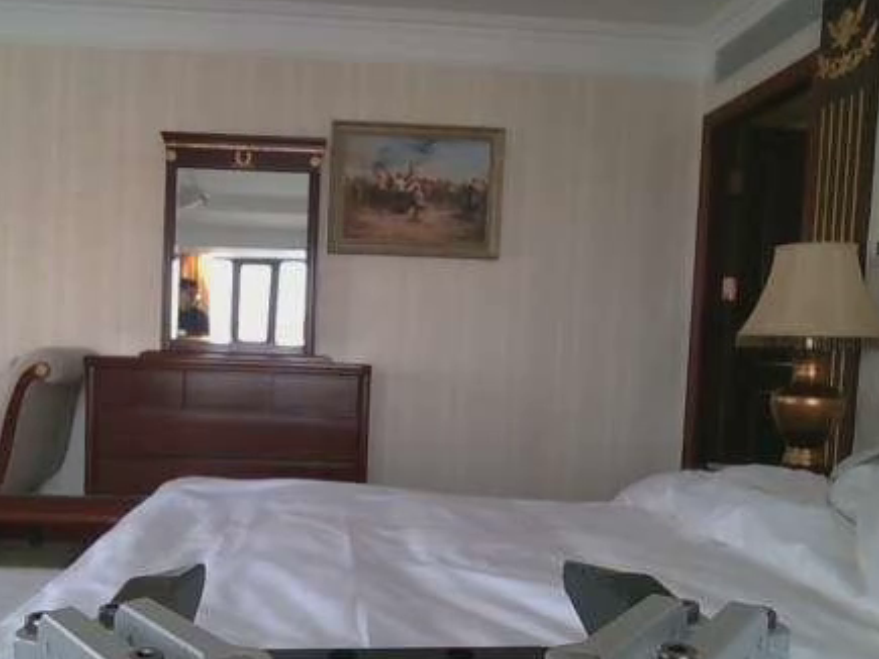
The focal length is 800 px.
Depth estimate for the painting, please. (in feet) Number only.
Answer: 12.1
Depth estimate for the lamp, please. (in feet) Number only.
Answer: 7.9
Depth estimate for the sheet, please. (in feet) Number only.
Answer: 4.0
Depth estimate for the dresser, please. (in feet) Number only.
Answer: 10.6
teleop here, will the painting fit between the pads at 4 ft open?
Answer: Yes.
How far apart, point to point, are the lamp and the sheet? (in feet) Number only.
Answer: 6.2
